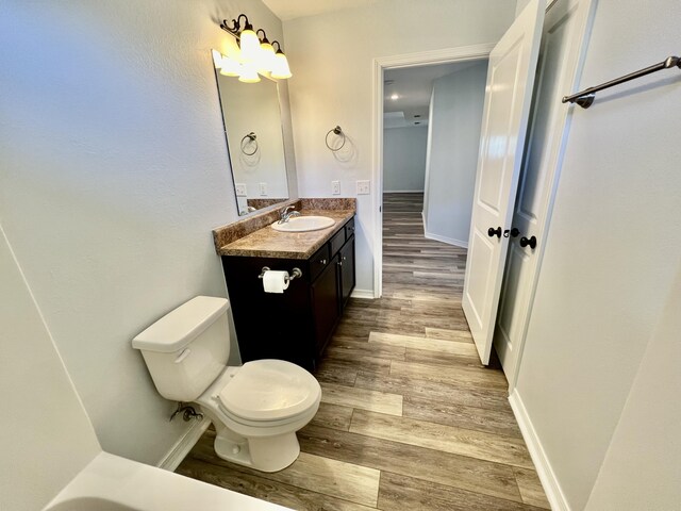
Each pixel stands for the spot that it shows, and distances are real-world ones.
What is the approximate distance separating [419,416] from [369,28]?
2627 millimetres

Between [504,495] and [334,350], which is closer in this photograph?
[504,495]

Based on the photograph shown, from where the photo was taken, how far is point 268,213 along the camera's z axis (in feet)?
6.68

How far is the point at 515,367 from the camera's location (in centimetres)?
153

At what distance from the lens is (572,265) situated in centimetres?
105

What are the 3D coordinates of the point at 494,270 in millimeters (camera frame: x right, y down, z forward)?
(927, 93, 1640)

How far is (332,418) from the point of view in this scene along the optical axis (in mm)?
1512

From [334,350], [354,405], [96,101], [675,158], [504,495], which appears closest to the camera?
[675,158]

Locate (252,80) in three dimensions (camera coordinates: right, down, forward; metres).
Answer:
(-0.57, -1.14, 1.78)

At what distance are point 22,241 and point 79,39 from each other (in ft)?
2.19

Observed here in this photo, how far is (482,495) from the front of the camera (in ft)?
3.73

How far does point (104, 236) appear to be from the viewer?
967 millimetres

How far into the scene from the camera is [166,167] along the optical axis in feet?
3.94

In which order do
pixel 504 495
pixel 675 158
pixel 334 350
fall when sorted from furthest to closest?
pixel 334 350 > pixel 504 495 > pixel 675 158

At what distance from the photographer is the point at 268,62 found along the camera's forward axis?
5.68 feet

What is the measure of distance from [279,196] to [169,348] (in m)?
1.44

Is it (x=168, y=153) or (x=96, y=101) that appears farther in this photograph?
(x=168, y=153)

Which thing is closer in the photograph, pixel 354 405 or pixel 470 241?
pixel 354 405

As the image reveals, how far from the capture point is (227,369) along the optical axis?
136 centimetres

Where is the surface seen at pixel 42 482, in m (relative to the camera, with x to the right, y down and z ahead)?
(-0.77, 0.58, 0.70)

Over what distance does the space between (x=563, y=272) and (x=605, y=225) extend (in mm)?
293

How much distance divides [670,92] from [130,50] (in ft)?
5.58
